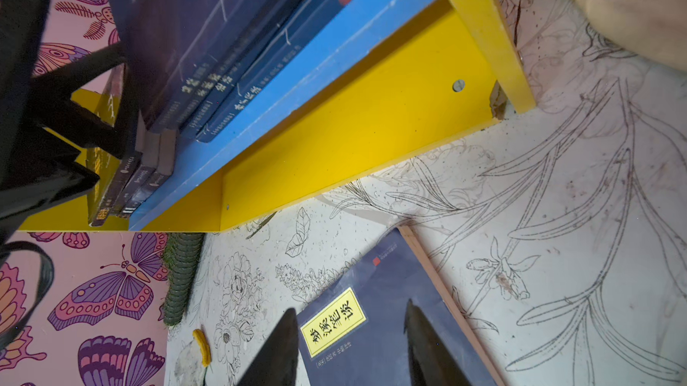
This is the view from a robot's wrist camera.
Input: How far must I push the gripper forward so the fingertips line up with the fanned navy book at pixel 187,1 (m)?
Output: 0.086
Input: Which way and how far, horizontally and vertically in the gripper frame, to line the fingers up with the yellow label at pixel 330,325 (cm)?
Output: left by 1.8 / down by 15.9
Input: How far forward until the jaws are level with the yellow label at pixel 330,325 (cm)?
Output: 10.9
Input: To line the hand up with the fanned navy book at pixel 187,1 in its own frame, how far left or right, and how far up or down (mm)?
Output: left by 77 / up by 102
